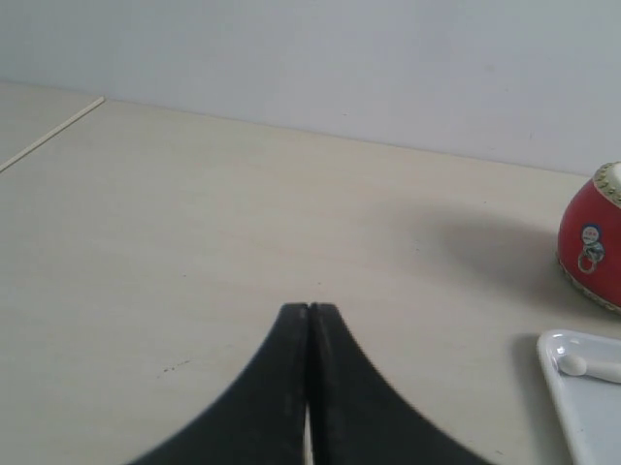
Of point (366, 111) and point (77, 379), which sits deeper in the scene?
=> point (366, 111)
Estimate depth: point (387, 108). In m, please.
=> ~0.666 m
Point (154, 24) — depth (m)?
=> ~0.648 m
